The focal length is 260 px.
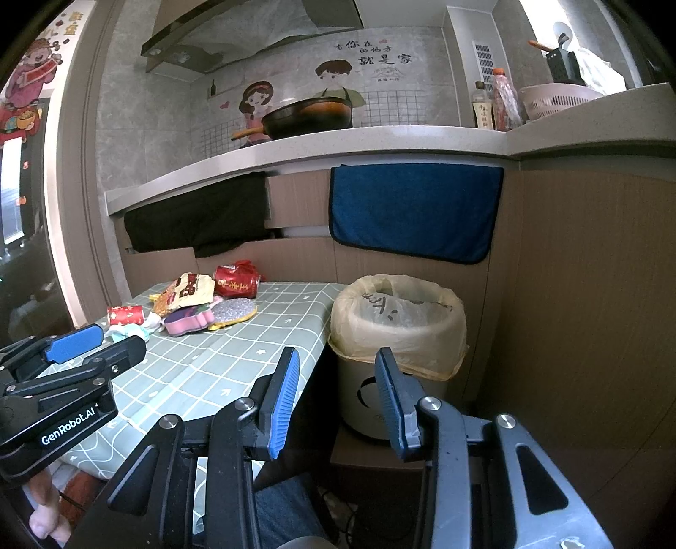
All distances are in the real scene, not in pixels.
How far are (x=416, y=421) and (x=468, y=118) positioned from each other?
3.425 ft

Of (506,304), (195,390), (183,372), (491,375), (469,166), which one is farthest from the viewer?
(491,375)

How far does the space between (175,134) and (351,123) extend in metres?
0.963

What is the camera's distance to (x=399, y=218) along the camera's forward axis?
1.740 ft

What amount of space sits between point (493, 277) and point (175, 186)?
878mm

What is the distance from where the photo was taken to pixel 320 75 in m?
0.891

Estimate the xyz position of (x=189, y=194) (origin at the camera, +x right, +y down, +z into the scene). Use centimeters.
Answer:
(-42.6, -26.3, 63.2)

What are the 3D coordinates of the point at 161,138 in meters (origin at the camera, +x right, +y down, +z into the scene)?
(-0.884, -0.746, 0.933)

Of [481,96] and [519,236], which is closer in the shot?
[519,236]

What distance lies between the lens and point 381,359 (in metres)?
0.106

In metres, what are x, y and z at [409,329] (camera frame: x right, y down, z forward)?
(0.105, 0.063, 0.359)

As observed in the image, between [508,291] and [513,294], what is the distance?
0.019m

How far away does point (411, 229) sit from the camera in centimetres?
53.4

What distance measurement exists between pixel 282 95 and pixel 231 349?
1158 mm

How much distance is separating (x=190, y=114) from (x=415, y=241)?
145.1cm

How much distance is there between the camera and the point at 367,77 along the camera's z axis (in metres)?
0.853

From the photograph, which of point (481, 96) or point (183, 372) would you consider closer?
point (183, 372)

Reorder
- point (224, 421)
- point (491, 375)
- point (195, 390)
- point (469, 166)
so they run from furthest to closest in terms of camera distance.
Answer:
point (491, 375)
point (469, 166)
point (195, 390)
point (224, 421)

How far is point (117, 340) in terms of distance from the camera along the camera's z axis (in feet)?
1.140

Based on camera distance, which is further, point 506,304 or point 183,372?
point 506,304

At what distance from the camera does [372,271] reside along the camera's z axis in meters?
0.597

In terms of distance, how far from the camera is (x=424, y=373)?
35.6 centimetres

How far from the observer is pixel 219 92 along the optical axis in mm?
1001
